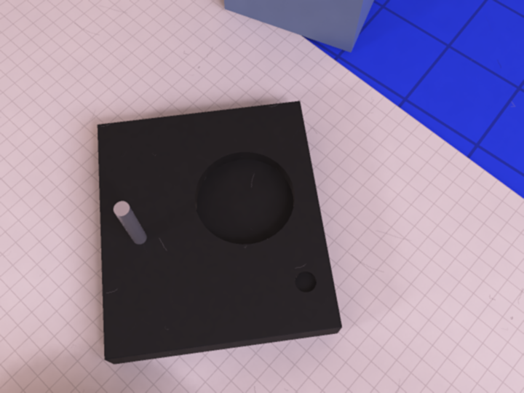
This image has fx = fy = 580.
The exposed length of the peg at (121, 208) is 0.04 metres.
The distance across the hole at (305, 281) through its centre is 0.01 metres.
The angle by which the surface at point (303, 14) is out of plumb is 0 deg.
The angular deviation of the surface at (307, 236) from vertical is 90 deg.
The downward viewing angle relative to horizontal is 68 deg.
